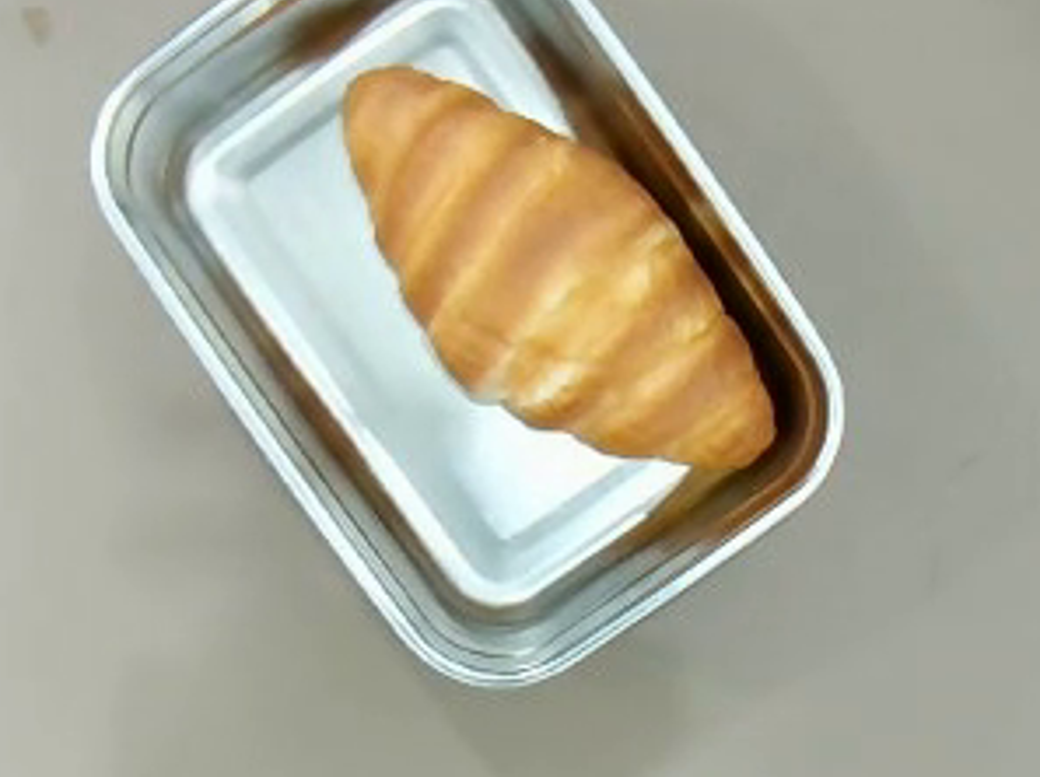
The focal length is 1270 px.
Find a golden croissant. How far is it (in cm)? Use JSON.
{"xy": [548, 274], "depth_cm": 31.0}
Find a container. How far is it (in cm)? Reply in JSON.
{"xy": [505, 547], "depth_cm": 36.5}
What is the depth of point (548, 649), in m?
0.34
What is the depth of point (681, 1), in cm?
34.7
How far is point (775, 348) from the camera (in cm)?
32.8
